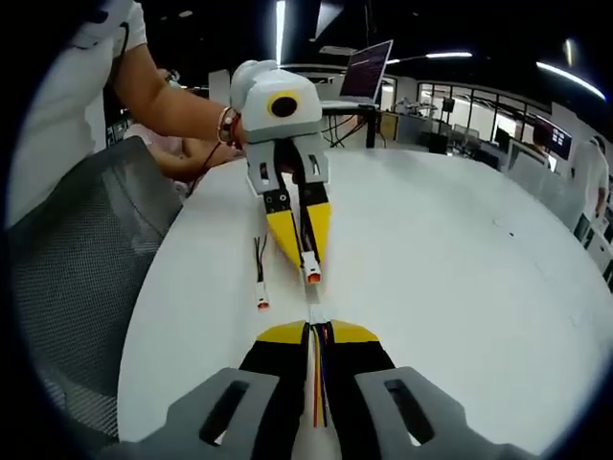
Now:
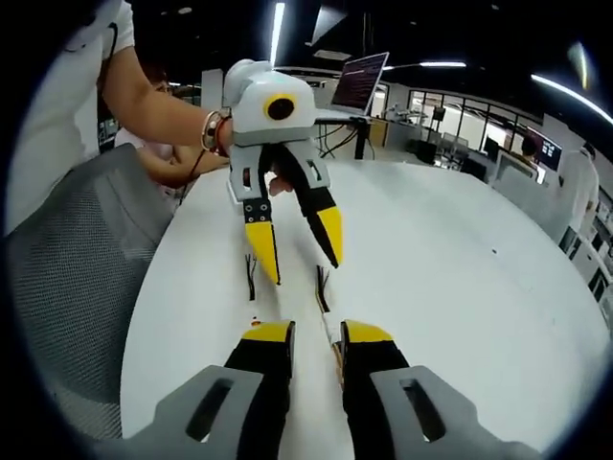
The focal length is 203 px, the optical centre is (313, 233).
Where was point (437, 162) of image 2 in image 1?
[449, 154]
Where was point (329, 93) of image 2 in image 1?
[337, 88]
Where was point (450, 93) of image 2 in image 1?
[458, 84]
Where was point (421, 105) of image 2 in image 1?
[431, 98]
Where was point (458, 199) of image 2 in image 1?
[472, 185]
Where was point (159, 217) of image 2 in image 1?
[167, 210]
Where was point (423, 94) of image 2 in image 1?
[432, 86]
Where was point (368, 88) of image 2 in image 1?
[374, 76]
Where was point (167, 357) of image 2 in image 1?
[168, 346]
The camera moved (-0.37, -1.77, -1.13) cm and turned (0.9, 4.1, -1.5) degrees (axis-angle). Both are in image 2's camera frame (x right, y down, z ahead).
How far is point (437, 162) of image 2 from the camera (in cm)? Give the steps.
Same point in image 1: (449, 154)
Lens distortion: too large to triangulate
Depth by eye ~ 386.7 cm
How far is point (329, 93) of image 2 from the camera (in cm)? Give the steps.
Same point in image 1: (337, 88)
Lens distortion: too large to triangulate
Depth by eye ~ 494.9 cm
